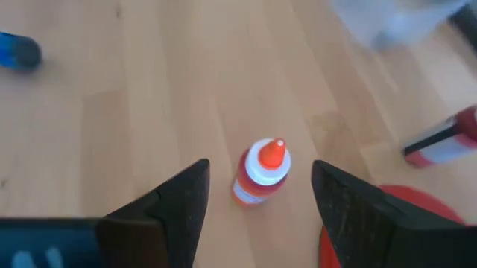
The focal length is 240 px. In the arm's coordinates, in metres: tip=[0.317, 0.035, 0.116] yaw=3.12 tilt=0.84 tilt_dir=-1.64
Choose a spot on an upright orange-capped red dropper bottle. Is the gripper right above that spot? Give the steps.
Upright orange-capped red dropper bottle: at (260, 173)
Going straight down, the gripper lands at: (240, 215)
Gap right in the image ~ 0.006 m
Gap up in the image ~ 0.013 m
Image right, in the arm's axes = (cos(yaw), sin(yaw)) = (cos(3.12), sin(3.12)) = (-1.000, 0.022)
Image up, in the arm's axes = (-sin(yaw), cos(yaw)) = (-0.022, -1.000)
Move = gap right * image right + gap up * image up = 0.006 * (-1.000, 0.022) + 0.013 * (-0.022, -1.000) = (-0.006, -0.013) m
New position = tip + move = (0.317, 0.035) + (-0.006, -0.013) = (0.311, 0.022) m
Distance to move = sqrt((-0.006)**2 + (-0.013)**2) = 0.014 m
Lined up (within 0.02 m)? 0.014 < 0.02, so yes
